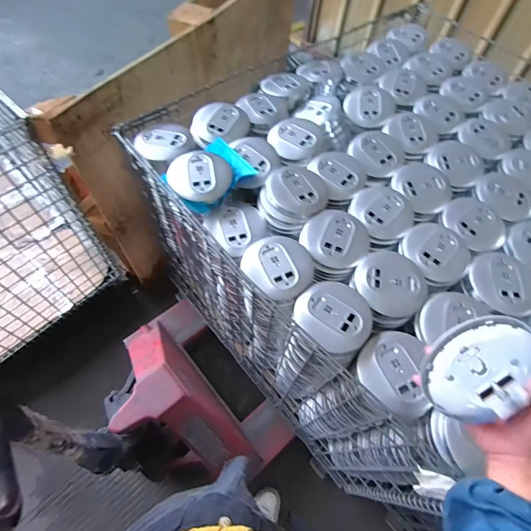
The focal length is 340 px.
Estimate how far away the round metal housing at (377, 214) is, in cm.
76.1
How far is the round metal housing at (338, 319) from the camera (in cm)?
61.4
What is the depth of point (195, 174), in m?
0.743
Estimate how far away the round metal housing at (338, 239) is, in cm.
71.3
